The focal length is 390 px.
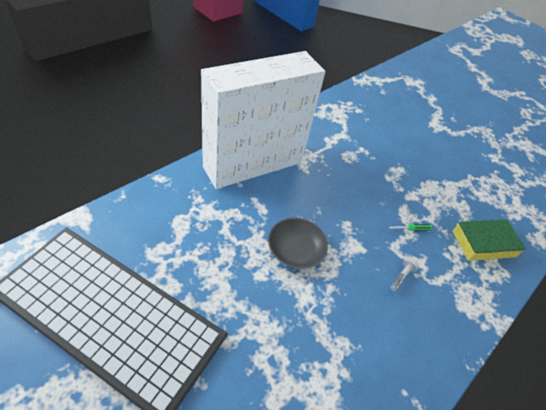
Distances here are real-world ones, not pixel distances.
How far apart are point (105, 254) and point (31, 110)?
1.696 m

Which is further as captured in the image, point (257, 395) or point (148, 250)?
point (148, 250)

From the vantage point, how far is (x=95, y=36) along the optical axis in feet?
7.458

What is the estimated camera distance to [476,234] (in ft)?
2.204

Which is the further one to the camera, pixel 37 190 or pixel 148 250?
pixel 37 190

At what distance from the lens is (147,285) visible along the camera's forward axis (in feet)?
1.811

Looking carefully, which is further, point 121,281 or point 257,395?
point 121,281

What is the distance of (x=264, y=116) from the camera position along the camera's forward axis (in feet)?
2.043

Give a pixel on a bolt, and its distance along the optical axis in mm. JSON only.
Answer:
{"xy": [408, 268], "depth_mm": 624}

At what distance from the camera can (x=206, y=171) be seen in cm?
71.5

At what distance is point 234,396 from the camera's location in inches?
19.24

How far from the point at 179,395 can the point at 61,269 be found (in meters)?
0.245

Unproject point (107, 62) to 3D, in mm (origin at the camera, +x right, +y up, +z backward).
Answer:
(-946, 810, -2215)

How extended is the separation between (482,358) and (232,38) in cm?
245.7

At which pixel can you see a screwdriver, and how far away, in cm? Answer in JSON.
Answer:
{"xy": [415, 227], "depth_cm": 68.8}

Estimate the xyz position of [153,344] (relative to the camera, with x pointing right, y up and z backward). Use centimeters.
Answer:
(-15.4, -17.9, -49.9)

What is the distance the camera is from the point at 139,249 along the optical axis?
0.602m

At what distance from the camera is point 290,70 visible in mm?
601

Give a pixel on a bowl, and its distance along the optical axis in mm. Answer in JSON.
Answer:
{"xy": [298, 243], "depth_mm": 644}

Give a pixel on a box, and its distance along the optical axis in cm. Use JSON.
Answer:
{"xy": [258, 115], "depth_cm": 61.4}

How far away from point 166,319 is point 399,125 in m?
0.661
